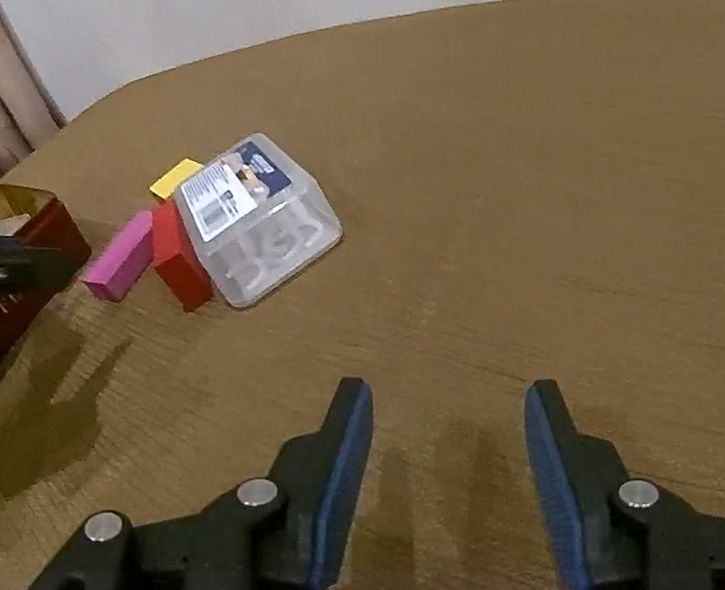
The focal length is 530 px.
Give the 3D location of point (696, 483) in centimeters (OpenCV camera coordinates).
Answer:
(8.9, 5.5, 11.9)

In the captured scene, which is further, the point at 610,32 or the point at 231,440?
the point at 610,32

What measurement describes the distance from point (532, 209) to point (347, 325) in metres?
0.09

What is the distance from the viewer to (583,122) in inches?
9.61

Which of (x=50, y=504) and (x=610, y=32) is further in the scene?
(x=610, y=32)

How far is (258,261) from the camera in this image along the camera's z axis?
0.23m

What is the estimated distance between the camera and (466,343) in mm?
183

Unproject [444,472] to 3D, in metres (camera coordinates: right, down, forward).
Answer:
(0.024, 0.055, 0.155)

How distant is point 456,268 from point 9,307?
29.5cm

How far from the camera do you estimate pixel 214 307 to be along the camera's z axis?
24.9cm

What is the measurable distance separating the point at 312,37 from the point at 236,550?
1.723ft

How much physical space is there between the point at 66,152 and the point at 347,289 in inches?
20.74

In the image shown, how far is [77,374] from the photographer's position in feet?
0.84

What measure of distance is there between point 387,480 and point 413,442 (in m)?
0.01

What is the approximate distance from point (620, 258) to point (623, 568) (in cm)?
14.1

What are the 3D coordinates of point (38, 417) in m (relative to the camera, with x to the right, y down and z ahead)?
(-0.179, 0.068, 0.245)

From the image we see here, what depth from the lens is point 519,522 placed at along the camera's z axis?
13.6 cm

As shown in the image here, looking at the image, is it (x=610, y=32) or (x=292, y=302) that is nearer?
(x=292, y=302)

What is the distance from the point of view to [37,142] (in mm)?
955

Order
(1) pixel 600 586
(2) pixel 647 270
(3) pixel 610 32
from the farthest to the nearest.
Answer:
(3) pixel 610 32
(2) pixel 647 270
(1) pixel 600 586

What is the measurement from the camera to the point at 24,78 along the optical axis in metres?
0.90

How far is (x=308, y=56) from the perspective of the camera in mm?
456

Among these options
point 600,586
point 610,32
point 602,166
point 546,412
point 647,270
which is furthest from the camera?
point 610,32
